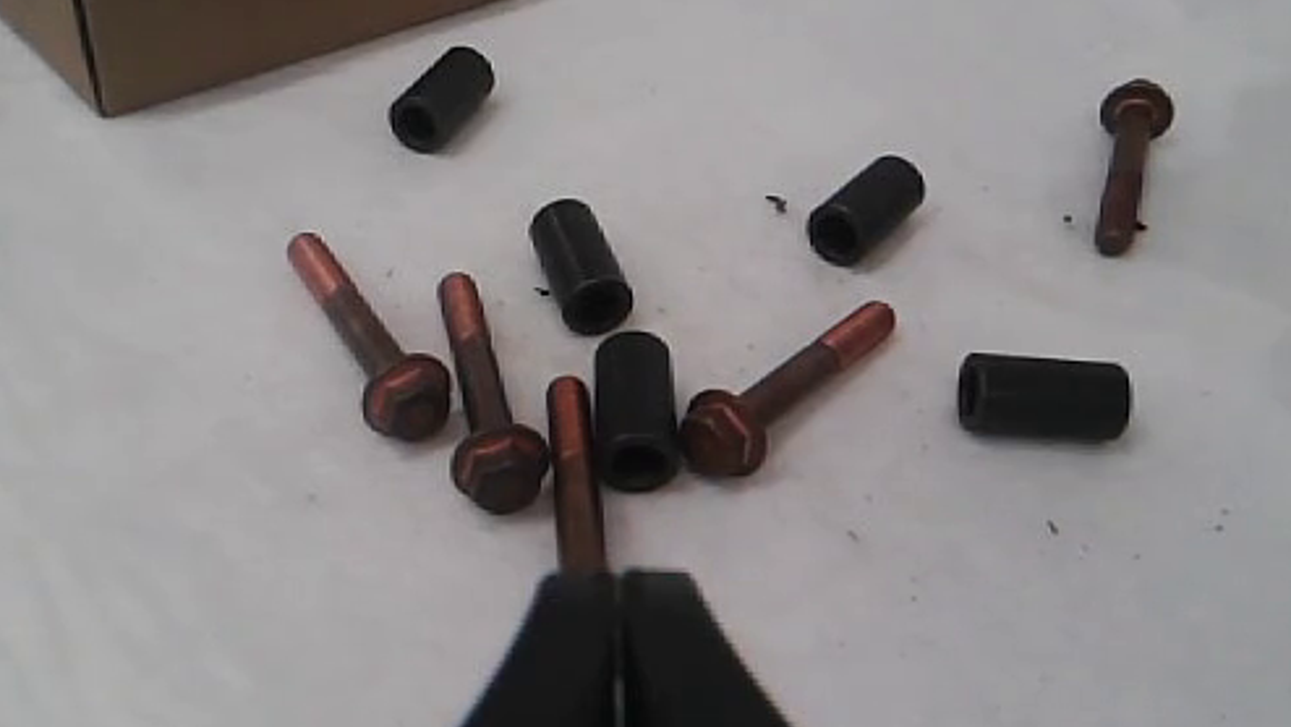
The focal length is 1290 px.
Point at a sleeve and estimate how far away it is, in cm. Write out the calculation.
Position in the image: (636, 409)
Edge pixels: (628, 332), (641, 491)
Span in the image = √((641 − 628)² + (491 − 332)²) = 160 px
True span ≈ 3.6 cm
Distance = focal length × true span / span in the image = 1290 × 3.6 / 160 = 29.0 cm
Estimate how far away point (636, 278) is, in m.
0.33
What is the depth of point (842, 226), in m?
0.34
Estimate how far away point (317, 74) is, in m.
0.39
